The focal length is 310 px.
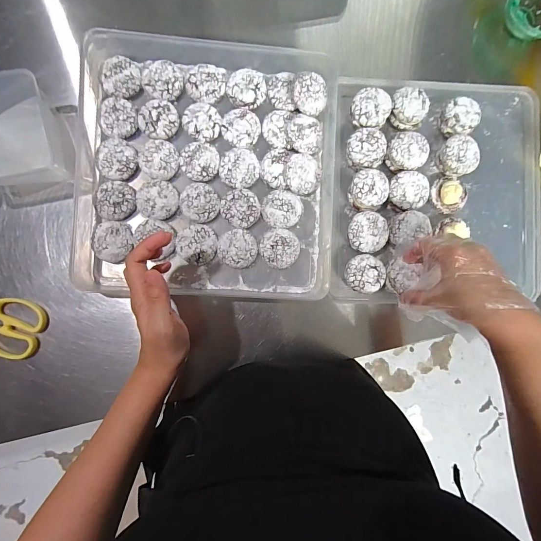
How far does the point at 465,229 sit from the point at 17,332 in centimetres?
57.4

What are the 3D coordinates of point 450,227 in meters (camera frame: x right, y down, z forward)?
(0.231, -0.055, 0.407)

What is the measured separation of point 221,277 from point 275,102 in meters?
0.232

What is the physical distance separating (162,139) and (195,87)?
7.7 centimetres

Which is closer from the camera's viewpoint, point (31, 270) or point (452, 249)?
point (452, 249)

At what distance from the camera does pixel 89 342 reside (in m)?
0.378

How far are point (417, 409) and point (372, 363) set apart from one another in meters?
0.259

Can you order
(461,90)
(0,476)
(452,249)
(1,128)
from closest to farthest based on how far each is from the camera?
1. (452,249)
2. (1,128)
3. (461,90)
4. (0,476)

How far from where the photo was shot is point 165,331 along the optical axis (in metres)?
0.259

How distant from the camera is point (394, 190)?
0.400 meters

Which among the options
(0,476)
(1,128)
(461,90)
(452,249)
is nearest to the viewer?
(452,249)

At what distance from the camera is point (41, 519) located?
0.821ft

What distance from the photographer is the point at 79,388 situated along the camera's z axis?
0.372m

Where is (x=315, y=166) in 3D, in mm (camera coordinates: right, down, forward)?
(57, -132, 399)

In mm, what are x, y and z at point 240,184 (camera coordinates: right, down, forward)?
(-38, -107, 390)

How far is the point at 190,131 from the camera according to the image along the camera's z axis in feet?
1.265

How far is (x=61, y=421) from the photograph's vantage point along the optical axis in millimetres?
368

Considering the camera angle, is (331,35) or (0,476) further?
(0,476)

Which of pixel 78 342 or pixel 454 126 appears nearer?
pixel 78 342

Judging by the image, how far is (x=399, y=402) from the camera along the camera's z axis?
3.974ft

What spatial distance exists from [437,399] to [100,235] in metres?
1.354

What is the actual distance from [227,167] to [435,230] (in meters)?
0.282

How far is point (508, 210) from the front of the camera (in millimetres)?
438
